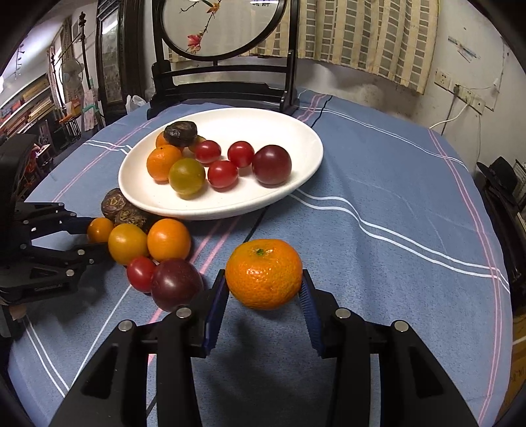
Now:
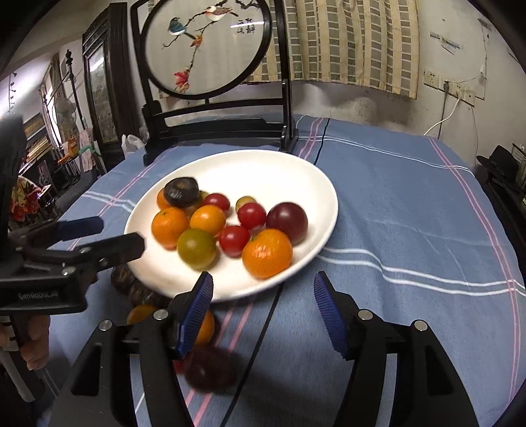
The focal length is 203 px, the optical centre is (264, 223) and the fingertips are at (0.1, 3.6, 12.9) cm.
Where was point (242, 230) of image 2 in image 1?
[230, 165]
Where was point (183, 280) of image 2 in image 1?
[171, 203]
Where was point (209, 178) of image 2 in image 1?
[207, 128]
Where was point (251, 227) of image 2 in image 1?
[239, 164]
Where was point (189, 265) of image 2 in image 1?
[178, 191]
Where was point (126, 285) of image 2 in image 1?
[115, 211]
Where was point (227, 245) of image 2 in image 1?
[215, 177]
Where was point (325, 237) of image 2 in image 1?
[304, 176]
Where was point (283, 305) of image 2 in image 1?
[259, 236]
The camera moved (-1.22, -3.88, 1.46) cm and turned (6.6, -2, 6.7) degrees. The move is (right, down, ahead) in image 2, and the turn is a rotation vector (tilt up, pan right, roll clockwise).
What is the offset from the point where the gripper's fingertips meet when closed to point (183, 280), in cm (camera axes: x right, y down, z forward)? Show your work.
In image 1: (171, 203)
Lens distortion: too large to triangulate
Estimated depth ≈ 18.1 cm
Right of the camera ≈ -7.9 cm
Down from the camera ≈ 5.5 cm
From the fingertips = (right, down, depth) - fingertips = (-7.9, 5.5, 18.1) - (0.1, 3.6, 12.9) = (-8.0, 1.9, 5.2) cm
Between the fingers? no
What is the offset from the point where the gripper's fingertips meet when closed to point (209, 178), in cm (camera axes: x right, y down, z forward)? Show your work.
In image 1: (207, 128)
Lens distortion: too large to triangulate
Estimated depth ≈ 30.8 cm
Right of the camera ≈ -8.7 cm
Down from the camera ≈ -7.2 cm
From the fingertips = (right, down, depth) - fingertips = (-8.7, -7.2, 30.8) - (0.1, 3.6, 12.9) = (-8.8, -10.8, 17.9) cm
Between the fingers? no
